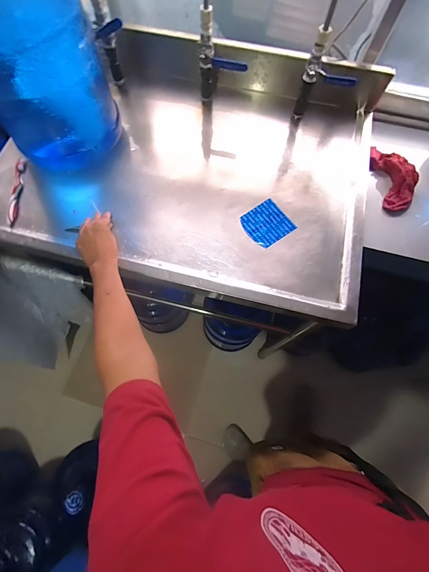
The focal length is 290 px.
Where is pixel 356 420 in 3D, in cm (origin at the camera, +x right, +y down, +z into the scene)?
(65.5, 62.3, 136.1)

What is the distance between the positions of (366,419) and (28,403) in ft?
4.953

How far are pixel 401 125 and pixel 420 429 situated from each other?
1.252m

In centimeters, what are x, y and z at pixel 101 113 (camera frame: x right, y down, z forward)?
(-25.1, -38.1, 63.1)

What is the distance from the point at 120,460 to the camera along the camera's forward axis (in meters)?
0.243

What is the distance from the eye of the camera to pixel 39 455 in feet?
3.921

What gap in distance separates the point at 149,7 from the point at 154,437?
1.013 metres

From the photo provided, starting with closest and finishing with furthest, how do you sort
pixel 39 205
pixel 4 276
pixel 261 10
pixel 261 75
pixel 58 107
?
pixel 58 107
pixel 39 205
pixel 261 75
pixel 4 276
pixel 261 10

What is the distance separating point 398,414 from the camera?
52.03 inches

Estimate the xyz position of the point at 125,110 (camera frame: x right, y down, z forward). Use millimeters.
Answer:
(-270, -533, 867)

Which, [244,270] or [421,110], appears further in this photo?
[421,110]

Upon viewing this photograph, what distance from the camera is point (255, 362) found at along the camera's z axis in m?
1.345

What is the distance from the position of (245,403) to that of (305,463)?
28.85 inches

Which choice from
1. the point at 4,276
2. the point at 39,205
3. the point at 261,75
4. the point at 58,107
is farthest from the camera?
the point at 4,276

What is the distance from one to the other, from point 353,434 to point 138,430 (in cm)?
142.3

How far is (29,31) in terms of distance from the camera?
478 millimetres

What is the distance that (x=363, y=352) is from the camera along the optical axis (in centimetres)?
125.7

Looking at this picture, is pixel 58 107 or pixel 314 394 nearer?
pixel 58 107

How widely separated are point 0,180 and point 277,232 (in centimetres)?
66.3

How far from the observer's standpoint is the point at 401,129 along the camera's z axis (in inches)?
36.02

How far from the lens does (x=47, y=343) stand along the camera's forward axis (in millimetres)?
1120

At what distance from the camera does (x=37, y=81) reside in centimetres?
54.4
